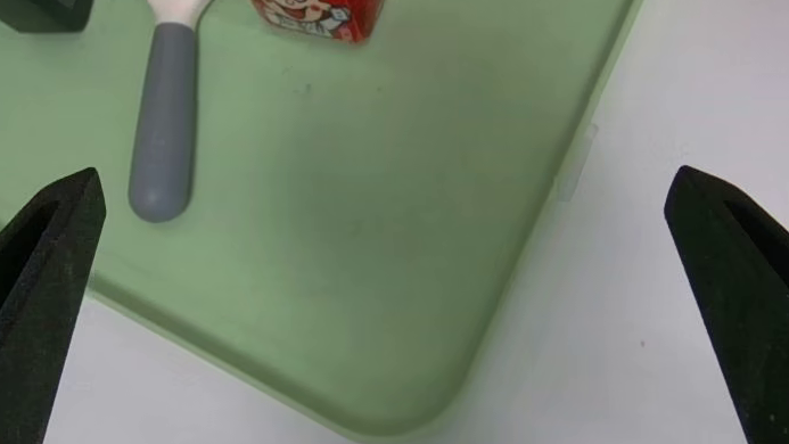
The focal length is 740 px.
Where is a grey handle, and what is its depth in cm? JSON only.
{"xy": [169, 91], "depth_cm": 30.5}
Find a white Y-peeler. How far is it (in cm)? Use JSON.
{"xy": [163, 148], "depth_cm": 29.8}
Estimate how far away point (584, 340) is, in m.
0.26
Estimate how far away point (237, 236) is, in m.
0.30
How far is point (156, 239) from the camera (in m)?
0.31
